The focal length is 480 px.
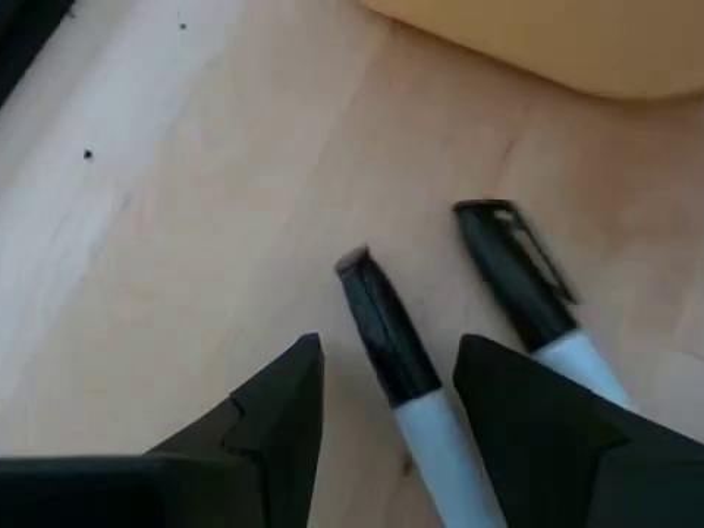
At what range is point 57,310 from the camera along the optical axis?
0.12 meters

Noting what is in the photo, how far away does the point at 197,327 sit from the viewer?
0.364ft

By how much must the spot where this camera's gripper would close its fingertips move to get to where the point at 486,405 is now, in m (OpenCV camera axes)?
(0.017, 0.007, -0.019)

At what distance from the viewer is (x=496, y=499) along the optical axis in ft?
0.30

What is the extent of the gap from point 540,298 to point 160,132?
0.329 ft

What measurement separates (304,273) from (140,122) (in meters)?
0.07

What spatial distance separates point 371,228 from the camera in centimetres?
10.1

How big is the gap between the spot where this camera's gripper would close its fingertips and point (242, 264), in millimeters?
40

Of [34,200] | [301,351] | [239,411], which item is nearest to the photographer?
[239,411]

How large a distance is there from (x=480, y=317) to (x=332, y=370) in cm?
3.1

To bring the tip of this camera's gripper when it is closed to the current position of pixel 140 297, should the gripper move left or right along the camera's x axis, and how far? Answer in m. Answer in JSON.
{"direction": "left", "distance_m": 0.060}

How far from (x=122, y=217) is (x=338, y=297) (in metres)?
0.06

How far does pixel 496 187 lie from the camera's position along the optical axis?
9.9cm

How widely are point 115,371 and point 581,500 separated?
10.0 cm

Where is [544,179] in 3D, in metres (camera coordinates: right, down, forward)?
(0.039, -0.017, 0.097)

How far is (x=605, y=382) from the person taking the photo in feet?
0.27

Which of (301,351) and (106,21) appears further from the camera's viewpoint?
(106,21)

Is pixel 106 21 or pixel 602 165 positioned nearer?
pixel 602 165

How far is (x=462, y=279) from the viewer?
9.6cm

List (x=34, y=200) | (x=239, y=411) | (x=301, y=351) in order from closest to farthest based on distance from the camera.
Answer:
1. (x=239, y=411)
2. (x=301, y=351)
3. (x=34, y=200)

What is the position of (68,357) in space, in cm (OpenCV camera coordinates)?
(-6.9, 2.3, 11.4)

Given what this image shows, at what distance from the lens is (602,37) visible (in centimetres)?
10.6

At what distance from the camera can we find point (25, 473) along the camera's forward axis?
0.04m

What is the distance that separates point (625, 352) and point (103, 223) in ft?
0.40

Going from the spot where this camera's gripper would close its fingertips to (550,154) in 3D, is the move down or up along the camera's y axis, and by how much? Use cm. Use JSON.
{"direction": "up", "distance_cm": 4.3}

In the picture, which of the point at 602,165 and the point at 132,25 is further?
the point at 132,25

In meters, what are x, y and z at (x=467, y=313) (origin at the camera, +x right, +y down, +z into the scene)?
(0.023, 0.010, 0.094)
